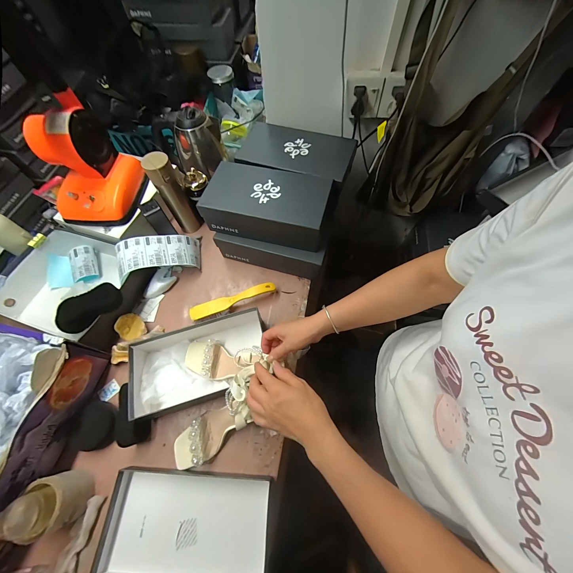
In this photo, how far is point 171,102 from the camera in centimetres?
78.8

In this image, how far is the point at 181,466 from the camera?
50.2 centimetres

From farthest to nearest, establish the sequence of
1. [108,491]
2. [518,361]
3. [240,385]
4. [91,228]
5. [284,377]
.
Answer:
[91,228], [108,491], [240,385], [284,377], [518,361]

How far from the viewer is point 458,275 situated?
1.038ft

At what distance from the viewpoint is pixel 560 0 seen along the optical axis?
0.408 meters

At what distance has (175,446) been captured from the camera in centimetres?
51.8

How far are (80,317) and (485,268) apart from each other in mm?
745

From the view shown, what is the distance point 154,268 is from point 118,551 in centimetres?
57.2

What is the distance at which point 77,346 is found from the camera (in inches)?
20.55

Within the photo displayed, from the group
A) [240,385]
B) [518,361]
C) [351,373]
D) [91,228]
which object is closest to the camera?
[518,361]

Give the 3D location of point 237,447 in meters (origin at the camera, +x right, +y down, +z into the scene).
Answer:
(-0.105, 0.343, 0.524)

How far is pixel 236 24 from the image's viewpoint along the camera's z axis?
99.4cm

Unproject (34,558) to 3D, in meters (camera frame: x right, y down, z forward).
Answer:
(-0.479, 0.516, 0.468)

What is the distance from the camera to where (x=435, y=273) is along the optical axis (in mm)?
369

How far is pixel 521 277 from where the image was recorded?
0.215 metres

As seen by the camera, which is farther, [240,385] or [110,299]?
[110,299]

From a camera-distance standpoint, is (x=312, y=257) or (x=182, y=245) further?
(x=182, y=245)

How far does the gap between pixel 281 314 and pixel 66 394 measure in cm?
48.8

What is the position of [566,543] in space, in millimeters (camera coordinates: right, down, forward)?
(179, 164, 157)

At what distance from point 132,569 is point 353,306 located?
2.029 ft

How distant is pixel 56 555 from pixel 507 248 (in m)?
0.890

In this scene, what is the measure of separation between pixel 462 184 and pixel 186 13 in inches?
39.98

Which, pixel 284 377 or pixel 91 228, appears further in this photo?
pixel 91 228
